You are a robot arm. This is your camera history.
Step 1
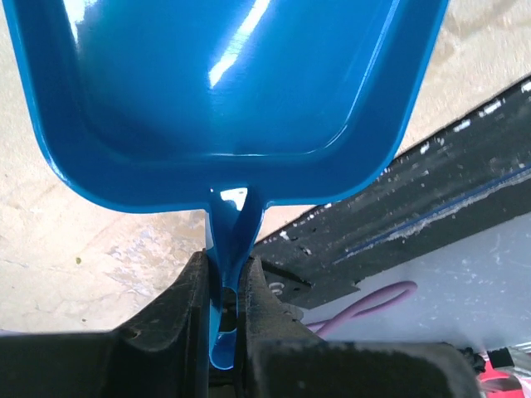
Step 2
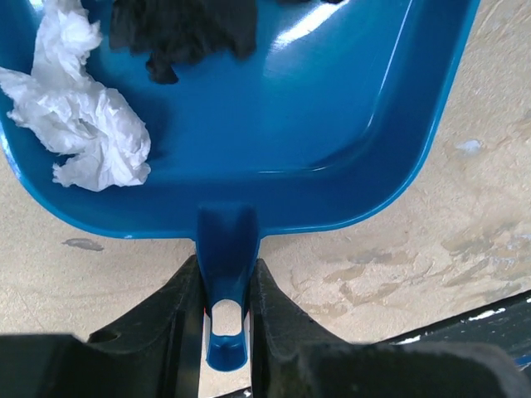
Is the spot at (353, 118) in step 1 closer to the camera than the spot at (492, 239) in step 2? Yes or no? yes
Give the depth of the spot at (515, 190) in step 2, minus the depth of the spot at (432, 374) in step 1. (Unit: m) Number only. 0.116
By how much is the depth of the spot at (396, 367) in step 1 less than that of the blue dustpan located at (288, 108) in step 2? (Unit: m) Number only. 0.084
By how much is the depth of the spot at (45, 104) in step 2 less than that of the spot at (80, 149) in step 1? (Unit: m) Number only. 0.025
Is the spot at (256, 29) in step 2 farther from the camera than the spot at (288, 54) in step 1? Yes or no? no
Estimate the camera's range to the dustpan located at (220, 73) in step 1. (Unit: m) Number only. 0.124
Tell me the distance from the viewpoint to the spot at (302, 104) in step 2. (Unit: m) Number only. 0.117
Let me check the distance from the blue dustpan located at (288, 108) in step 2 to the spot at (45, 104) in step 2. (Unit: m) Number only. 0.071
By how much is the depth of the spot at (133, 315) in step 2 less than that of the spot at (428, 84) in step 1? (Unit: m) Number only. 0.083
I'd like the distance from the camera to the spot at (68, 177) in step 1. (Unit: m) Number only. 0.103
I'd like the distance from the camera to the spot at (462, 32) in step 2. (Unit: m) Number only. 0.093
